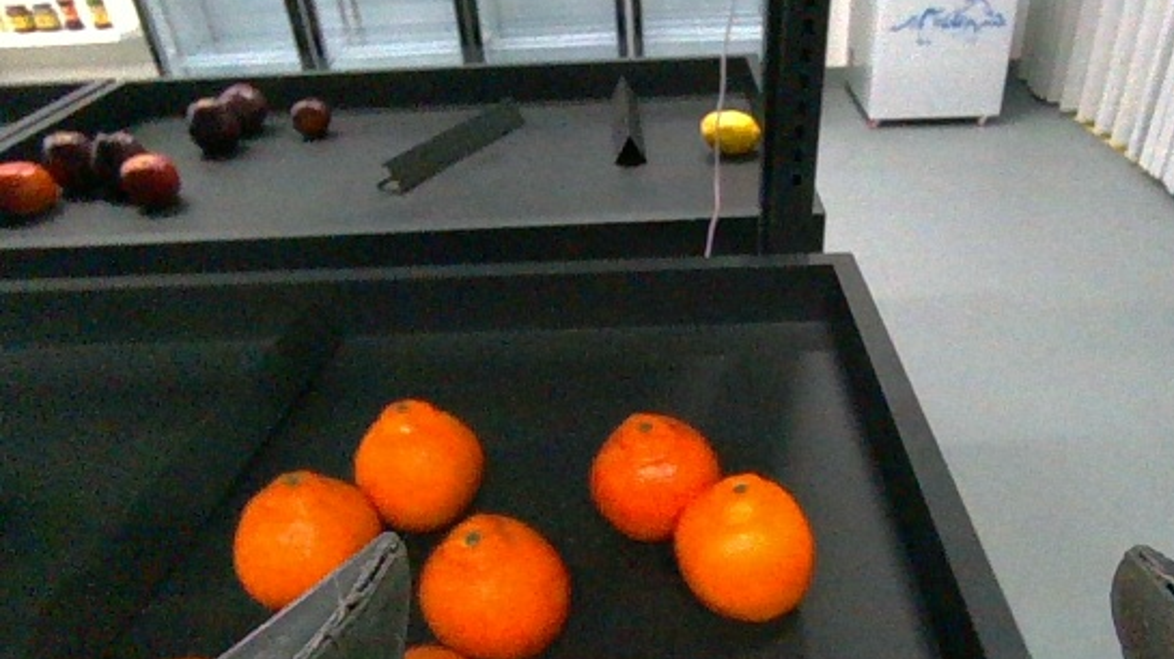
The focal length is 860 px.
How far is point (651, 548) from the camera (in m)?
0.656
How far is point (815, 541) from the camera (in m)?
0.659
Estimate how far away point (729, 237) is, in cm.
99.7
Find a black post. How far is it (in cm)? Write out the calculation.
Location: (802, 46)
Edge pixels: (765, 50), (823, 53)
Apparent size = √((823 - 765)² + (53 - 50)²) = 58 px
Actual size ≈ 5.6 cm
Distance = focal length · actual size / apparent size = 860 · 5.6 / 58 = 83.0 cm
